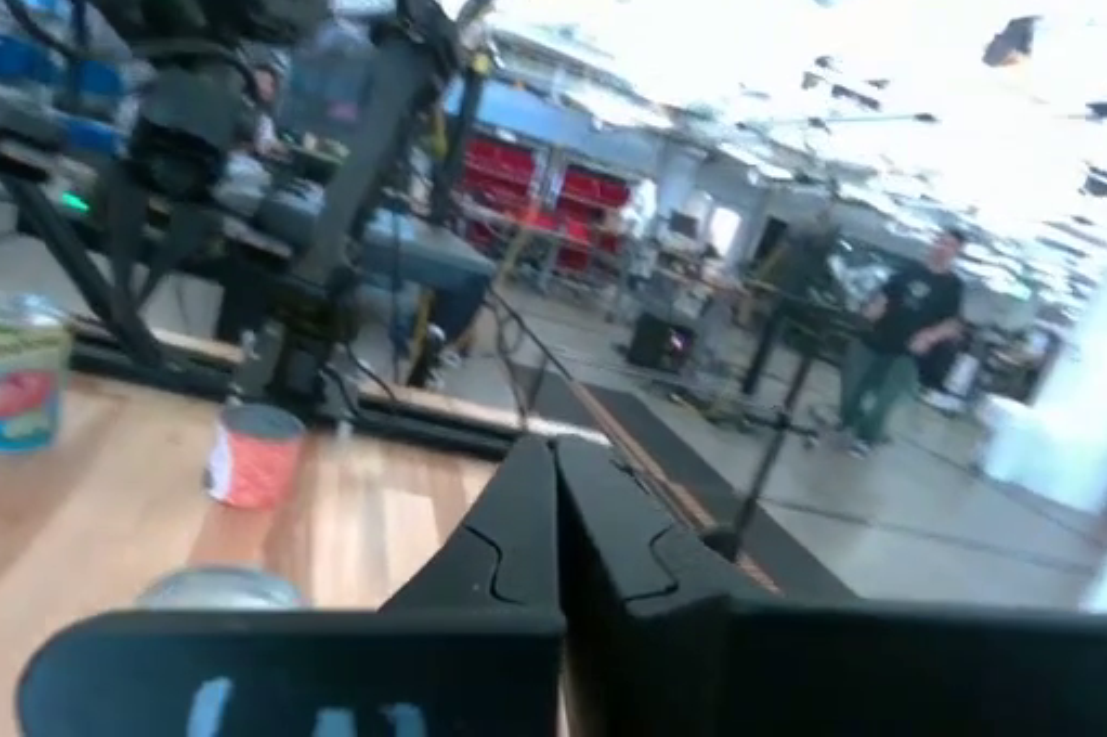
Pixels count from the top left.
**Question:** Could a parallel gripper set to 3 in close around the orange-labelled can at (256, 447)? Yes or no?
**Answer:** yes

